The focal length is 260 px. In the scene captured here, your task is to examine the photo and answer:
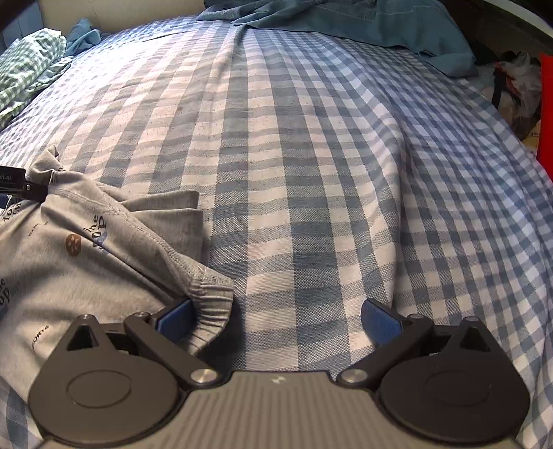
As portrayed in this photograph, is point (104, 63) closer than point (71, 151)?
No

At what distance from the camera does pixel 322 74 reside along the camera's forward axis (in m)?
0.351

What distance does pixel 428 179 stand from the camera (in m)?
0.239

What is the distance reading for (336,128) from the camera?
266 mm

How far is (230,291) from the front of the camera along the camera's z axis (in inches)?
5.43

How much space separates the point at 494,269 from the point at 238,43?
59.0 centimetres

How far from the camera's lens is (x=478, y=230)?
209 mm

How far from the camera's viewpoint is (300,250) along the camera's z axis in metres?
0.183

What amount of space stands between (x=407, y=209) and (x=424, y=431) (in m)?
0.204

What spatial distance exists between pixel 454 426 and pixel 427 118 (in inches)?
16.12

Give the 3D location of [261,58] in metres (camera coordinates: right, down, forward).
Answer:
(-0.032, -0.325, 0.375)

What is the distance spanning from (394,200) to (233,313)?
0.148 meters

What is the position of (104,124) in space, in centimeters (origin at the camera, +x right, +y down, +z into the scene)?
(-23.8, -15.8, 26.2)

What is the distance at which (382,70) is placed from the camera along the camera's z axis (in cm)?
40.4

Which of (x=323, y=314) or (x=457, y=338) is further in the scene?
(x=323, y=314)

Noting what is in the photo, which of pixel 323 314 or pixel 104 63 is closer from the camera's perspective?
pixel 323 314

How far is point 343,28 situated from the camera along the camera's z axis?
1.772 ft
